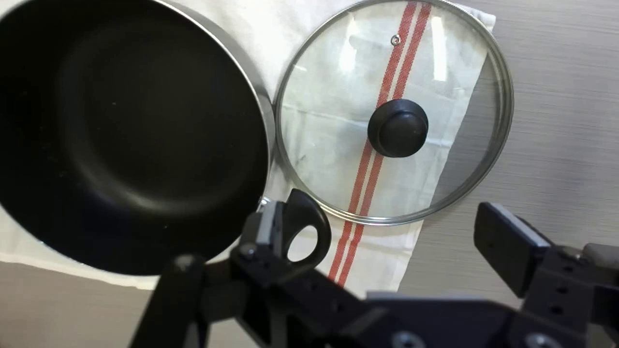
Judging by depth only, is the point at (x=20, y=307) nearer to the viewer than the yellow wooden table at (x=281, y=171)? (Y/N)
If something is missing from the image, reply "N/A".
N/A
Where along the depth axis is the pot at (x=145, y=126), counting from the camera? (in centimetres)
If something is missing from the image, reply "N/A".
The distance between the lens and the pot at (x=145, y=126) is 38.7 centimetres.
At which pixel can you see the grey counter, and how far away, in centimetres? If something is missing from the image, reply "N/A".
(x=555, y=136), 38.9 centimetres
